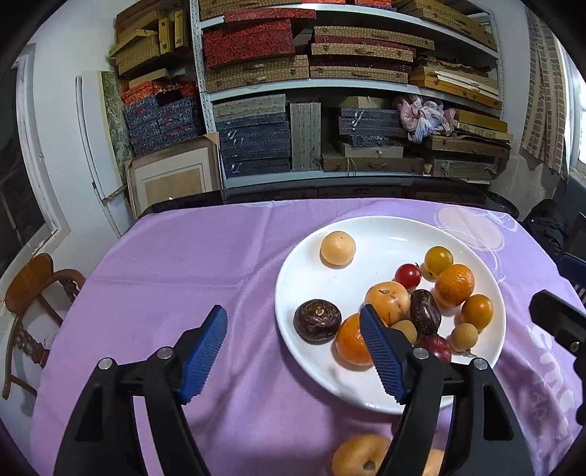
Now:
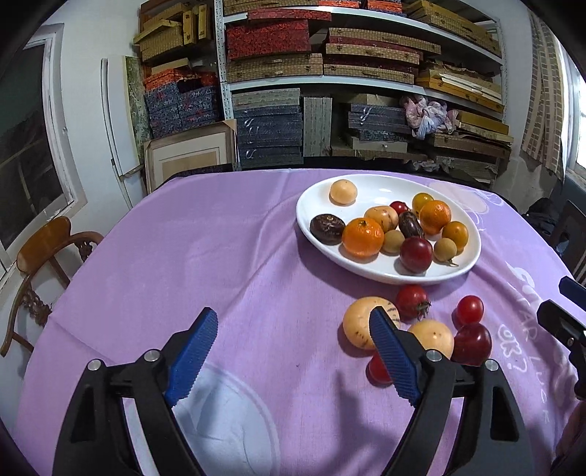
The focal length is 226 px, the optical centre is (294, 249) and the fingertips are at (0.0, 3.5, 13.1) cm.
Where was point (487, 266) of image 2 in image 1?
[507, 342]
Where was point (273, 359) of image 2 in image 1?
out of view
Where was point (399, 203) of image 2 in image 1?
[409, 266]
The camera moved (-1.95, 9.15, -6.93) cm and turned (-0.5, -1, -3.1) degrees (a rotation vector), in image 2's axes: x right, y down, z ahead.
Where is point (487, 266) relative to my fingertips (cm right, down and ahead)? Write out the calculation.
Match in image 1: (507, 342)
Lens distortion: too large to triangulate
Depth ≈ 21.4 cm
Right of the camera ≈ 25.3 cm
Down from the camera ≈ 2.2 cm
Offset = (right, down, depth) − fingertips = (25.3, 2.2, 21.4) − (0.0, 3.5, 13.1) = (25.3, -1.3, 8.3) cm
Between the fingers? no
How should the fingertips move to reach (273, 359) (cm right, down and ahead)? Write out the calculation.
Match in image 1: out of view, so can't triangulate
Depth ≈ 17.0 cm
Right of the camera ≈ -1.7 cm
Down from the camera ≈ 9.1 cm
Offset = (right, down, depth) − fingertips = (-1.7, 9.1, 17.0) − (0.0, 3.5, 13.1) = (-1.7, 5.6, 3.9) cm
Between the fingers? no
